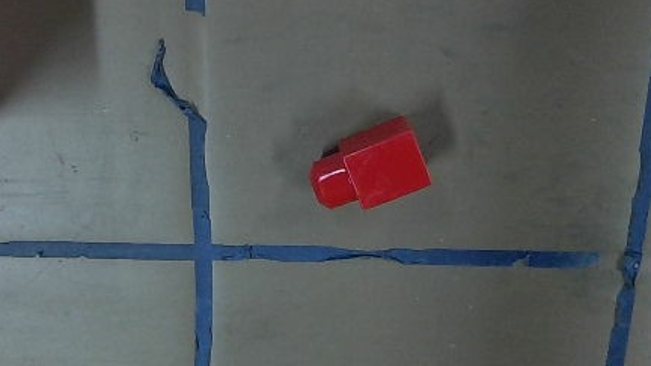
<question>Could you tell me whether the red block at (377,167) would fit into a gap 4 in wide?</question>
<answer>yes</answer>
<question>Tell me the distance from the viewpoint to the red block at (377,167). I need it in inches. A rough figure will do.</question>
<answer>14 in</answer>
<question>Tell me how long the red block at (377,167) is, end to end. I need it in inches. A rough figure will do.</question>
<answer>2 in</answer>
